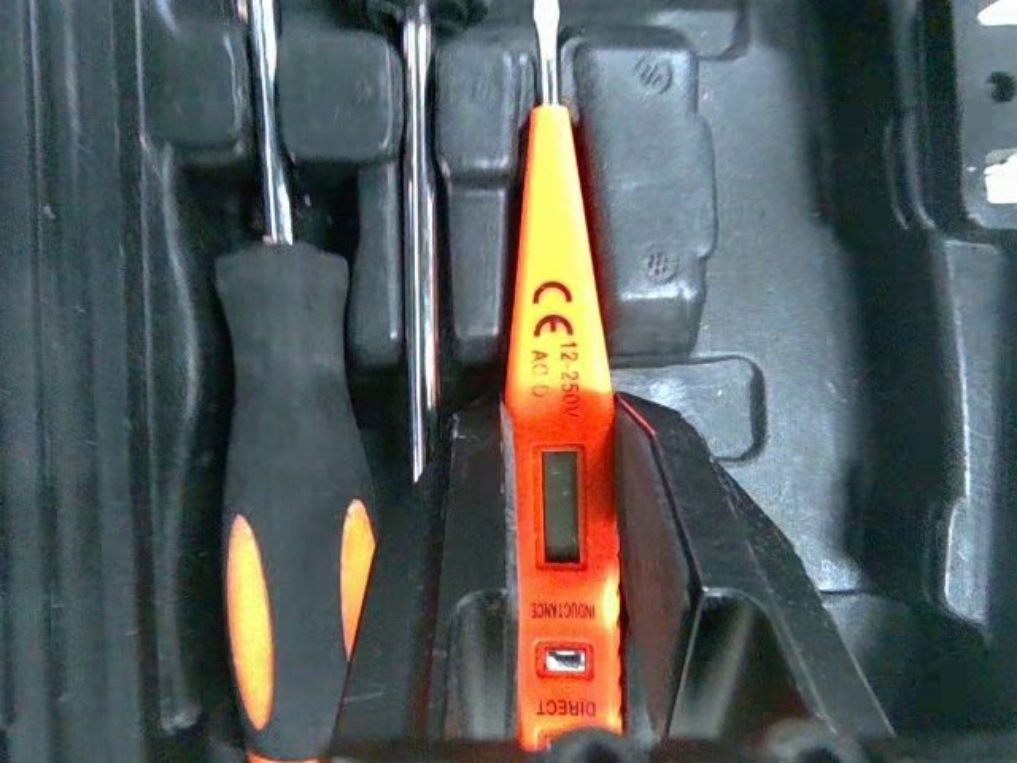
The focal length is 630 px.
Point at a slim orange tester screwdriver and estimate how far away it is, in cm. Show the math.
Position in the image: (556, 461)
Edges: (507, 375), (607, 372)
Span in the image = sqrt((607 - 507)^2 + (375 - 372)^2) = 100 px
Actual span ≈ 1.5 cm
Depth = focal length * actual span / span in the image = 630 * 1.5 / 100 = 9.4 cm
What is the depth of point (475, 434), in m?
0.087
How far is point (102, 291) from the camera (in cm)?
8.6
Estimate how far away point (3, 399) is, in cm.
8.1
